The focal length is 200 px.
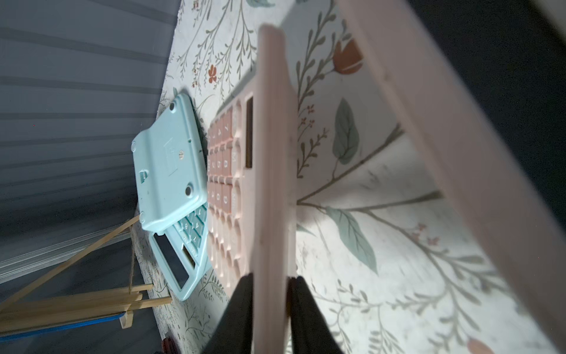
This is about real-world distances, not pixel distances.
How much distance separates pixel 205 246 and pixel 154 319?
28.37 inches

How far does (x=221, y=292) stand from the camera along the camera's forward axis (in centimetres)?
25.9

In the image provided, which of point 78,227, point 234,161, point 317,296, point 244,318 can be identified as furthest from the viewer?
point 78,227

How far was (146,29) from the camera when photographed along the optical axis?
22.3 centimetres

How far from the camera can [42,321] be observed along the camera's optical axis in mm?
332

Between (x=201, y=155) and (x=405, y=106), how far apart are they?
0.580 ft

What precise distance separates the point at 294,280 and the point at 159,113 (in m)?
0.297

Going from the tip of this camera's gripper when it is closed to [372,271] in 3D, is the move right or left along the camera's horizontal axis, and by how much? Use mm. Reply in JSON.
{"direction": "right", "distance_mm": 54}

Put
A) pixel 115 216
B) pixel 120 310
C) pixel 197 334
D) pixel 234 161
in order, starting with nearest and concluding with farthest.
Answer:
pixel 234 161
pixel 197 334
pixel 120 310
pixel 115 216

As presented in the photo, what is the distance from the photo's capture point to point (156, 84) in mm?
292

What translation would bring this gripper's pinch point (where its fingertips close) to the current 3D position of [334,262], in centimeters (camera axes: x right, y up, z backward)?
(3.8, -0.3, -3.2)

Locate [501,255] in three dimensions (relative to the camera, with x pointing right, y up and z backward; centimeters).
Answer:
(8.5, -2.9, -7.4)

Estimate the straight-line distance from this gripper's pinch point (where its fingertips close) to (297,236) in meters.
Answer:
0.054

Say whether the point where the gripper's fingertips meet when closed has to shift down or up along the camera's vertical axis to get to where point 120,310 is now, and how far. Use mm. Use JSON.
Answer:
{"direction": "down", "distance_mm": 204}

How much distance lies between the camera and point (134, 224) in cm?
64.1

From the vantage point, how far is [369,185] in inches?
4.08

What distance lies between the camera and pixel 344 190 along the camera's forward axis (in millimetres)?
114

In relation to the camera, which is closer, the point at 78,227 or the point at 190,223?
the point at 190,223

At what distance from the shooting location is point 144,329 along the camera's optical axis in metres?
0.674

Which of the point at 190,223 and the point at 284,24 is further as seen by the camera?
the point at 190,223

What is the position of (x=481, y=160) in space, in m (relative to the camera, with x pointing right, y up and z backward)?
(0.076, 0.004, -0.073)

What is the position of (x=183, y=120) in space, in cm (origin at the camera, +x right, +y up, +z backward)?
(-9.5, 5.2, -20.9)

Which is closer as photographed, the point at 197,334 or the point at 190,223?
the point at 190,223

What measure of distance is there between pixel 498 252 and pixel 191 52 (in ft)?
0.847

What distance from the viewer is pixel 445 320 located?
0.091m

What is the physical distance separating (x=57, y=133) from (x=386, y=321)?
1.433 ft

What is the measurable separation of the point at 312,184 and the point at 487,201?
0.256 ft
